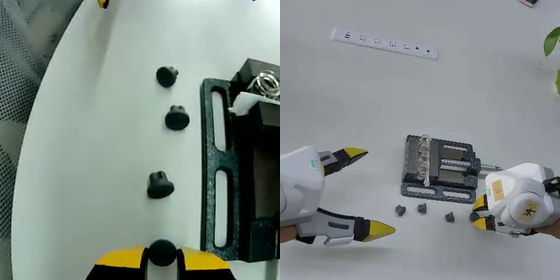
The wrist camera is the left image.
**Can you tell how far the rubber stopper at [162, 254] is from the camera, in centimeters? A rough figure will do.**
The camera is 12 cm from the rubber stopper at [162, 254].

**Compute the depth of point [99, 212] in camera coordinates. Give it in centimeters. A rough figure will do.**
14 cm, roughly.

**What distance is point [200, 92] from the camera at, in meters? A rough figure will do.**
I'd say 0.17 m.

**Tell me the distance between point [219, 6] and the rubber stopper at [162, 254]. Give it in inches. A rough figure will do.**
Approximately 12 in.

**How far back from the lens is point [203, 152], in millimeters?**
Close to 150 mm.

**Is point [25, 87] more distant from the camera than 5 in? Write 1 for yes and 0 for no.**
1

